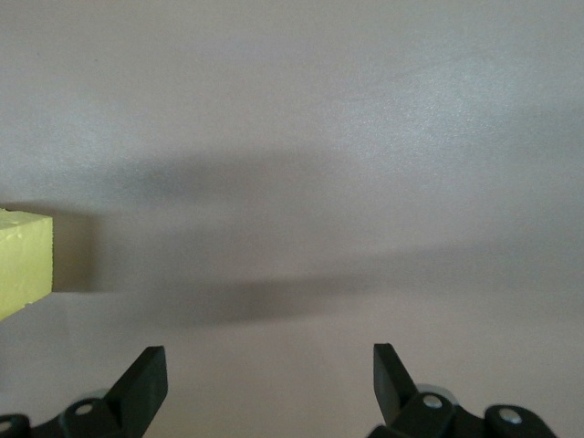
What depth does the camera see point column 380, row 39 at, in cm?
around 21.9 cm
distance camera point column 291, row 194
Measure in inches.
around 9.4 in
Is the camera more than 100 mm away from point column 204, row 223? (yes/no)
yes
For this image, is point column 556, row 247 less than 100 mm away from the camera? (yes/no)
no
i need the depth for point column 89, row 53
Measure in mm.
around 227 mm
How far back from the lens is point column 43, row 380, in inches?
around 10.8 in
